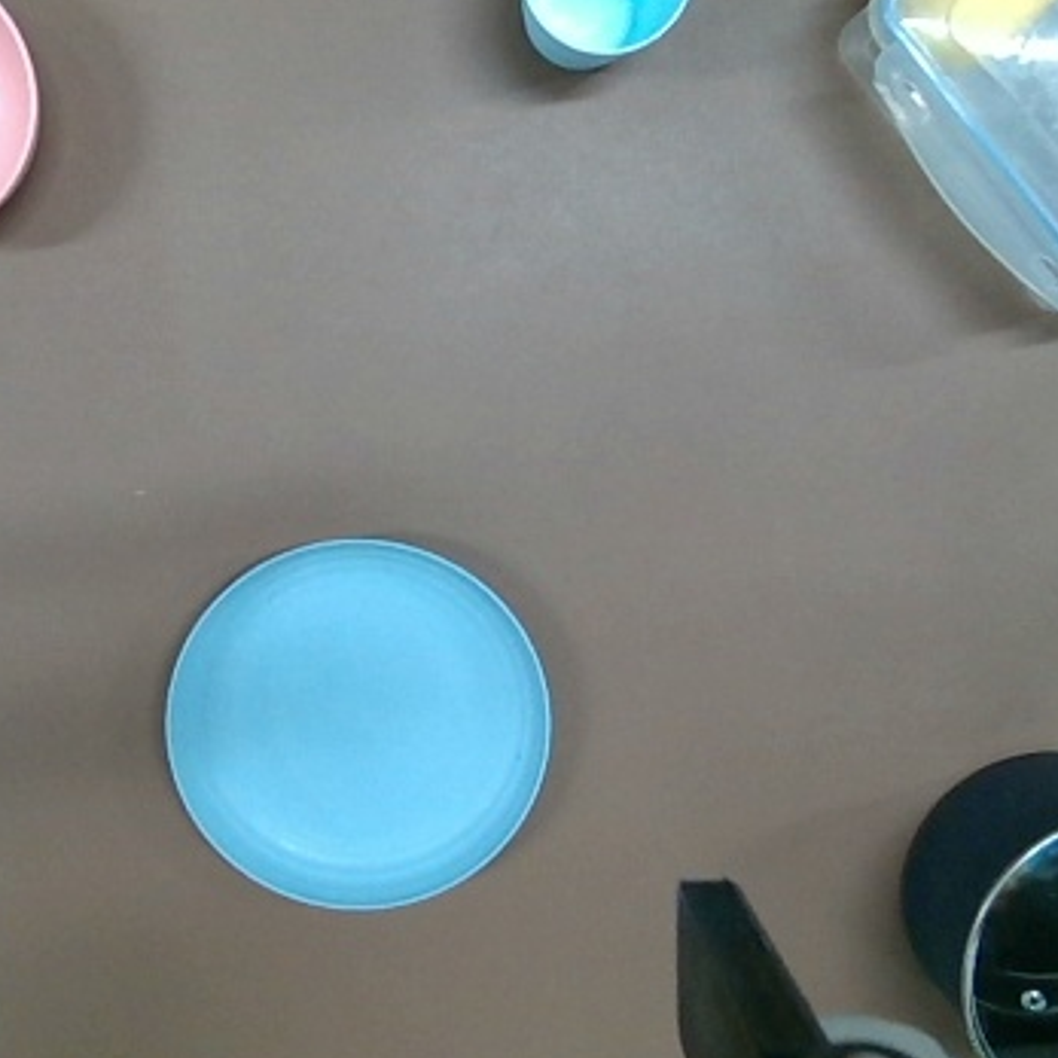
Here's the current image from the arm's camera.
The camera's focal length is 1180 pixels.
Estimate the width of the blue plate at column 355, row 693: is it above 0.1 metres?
yes
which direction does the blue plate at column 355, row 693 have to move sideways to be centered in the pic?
right
